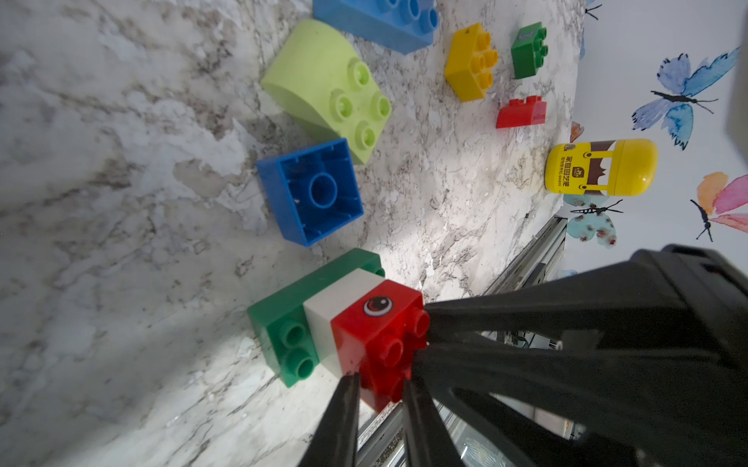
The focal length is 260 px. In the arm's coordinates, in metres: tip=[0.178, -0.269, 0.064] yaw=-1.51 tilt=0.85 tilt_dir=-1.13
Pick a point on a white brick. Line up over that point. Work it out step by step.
White brick: pixel (324, 320)
Going straight down, the gripper lands at: (377, 386)
Gap right in the image: about -0.009 m
Gap up in the image: about 0.021 m
Image right, in the arm's axes = (cos(yaw), sin(yaw)) = (cos(-1.51), sin(-1.51)) = (0.061, -0.998)
Image up, in the arm's axes = (-sin(yaw), cos(yaw)) = (0.998, 0.061)
Move = gap right * image right + gap up * image up = -0.009 * (0.061, -0.998) + 0.021 * (0.998, 0.061) = (0.020, 0.010) m
Goal = tip + move = (0.178, -0.269) + (0.020, 0.010) = (0.198, -0.259) m
Distance to move = sqrt(0.020^2 + 0.010^2) = 0.022 m
Already lined up (within 0.02 m)? 0.022 >= 0.02, so no
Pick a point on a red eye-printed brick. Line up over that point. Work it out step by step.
Red eye-printed brick: pixel (376, 336)
Going straight down, the gripper lands at: (377, 386)
Gap right in the image: about -0.005 m
Gap up in the image: about 0.022 m
Image right, in the arm's axes = (cos(yaw), sin(yaw)) = (cos(-1.51), sin(-1.51)) = (0.061, -0.998)
Image up, in the arm's axes = (-sin(yaw), cos(yaw)) = (0.998, 0.061)
Move = gap right * image right + gap up * image up = -0.005 * (0.061, -0.998) + 0.022 * (0.998, 0.061) = (0.022, 0.006) m
Goal = tip + move = (0.178, -0.269) + (0.022, 0.006) = (0.200, -0.263) m
Distance to move = sqrt(0.022^2 + 0.006^2) = 0.023 m
Already lined up (within 0.02 m)? 0.023 >= 0.02, so no
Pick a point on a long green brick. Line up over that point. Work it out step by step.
Long green brick: pixel (282, 315)
Going straight down, the gripper lands at: (377, 386)
Gap right in the image: about -0.017 m
Gap up in the image: about 0.020 m
Image right, in the arm's axes = (cos(yaw), sin(yaw)) = (cos(-1.51), sin(-1.51)) = (0.061, -0.998)
Image up, in the arm's axes = (-sin(yaw), cos(yaw)) = (0.998, 0.061)
Move = gap right * image right + gap up * image up = -0.017 * (0.061, -0.998) + 0.020 * (0.998, 0.061) = (0.019, 0.018) m
Goal = tip + move = (0.178, -0.269) + (0.019, 0.018) = (0.197, -0.251) m
Distance to move = sqrt(0.019^2 + 0.018^2) = 0.026 m
Already lined up (within 0.02 m)? 0.026 >= 0.02, so no
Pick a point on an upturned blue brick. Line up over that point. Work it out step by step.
Upturned blue brick: pixel (310, 191)
Going straight down, the gripper lands at: (377, 386)
Gap right in the image: about -0.004 m
Gap up in the image: about 0.065 m
Image right, in the arm's axes = (cos(yaw), sin(yaw)) = (cos(-1.51), sin(-1.51)) = (0.061, -0.998)
Image up, in the arm's axes = (-sin(yaw), cos(yaw)) = (0.998, 0.061)
Move = gap right * image right + gap up * image up = -0.004 * (0.061, -0.998) + 0.065 * (0.998, 0.061) = (0.065, 0.008) m
Goal = tip + move = (0.178, -0.269) + (0.065, 0.008) = (0.243, -0.261) m
Distance to move = sqrt(0.065^2 + 0.008^2) = 0.065 m
Already lined up (within 0.02 m)? 0.065 >= 0.02, so no
